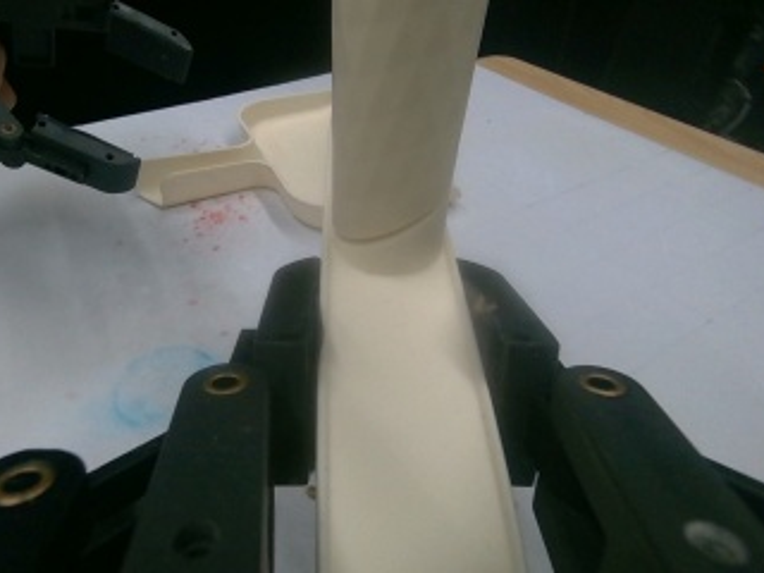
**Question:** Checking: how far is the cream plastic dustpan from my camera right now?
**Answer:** 38.2 cm

